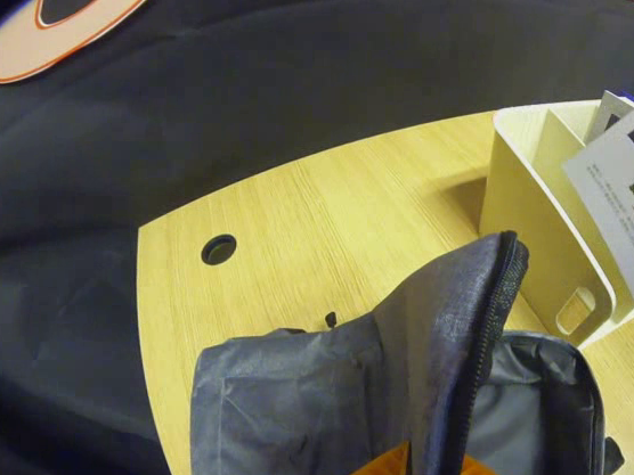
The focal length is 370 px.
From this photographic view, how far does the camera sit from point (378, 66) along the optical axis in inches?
19.95

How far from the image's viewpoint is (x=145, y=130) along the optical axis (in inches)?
18.68

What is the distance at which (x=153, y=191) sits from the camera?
57.6cm

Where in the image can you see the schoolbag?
(399, 399)

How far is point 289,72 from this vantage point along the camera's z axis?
0.478 meters

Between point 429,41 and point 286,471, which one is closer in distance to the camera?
point 286,471

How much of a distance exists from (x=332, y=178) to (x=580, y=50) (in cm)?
58.5

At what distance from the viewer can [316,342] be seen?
1.192ft

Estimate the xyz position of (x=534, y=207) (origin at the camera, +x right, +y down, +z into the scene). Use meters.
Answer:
(0.202, -0.040, 0.303)

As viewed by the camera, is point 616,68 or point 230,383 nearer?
point 230,383

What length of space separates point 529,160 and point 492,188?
2.96 inches

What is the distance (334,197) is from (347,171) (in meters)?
0.070

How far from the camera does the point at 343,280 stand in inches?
17.83

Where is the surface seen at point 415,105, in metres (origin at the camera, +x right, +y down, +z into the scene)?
(0.156, -0.273, 0.596)

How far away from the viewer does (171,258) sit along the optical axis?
22.23 inches

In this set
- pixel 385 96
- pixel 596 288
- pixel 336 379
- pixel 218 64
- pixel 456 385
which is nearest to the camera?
pixel 456 385

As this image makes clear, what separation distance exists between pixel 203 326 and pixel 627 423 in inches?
21.35

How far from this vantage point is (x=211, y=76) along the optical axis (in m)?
0.446
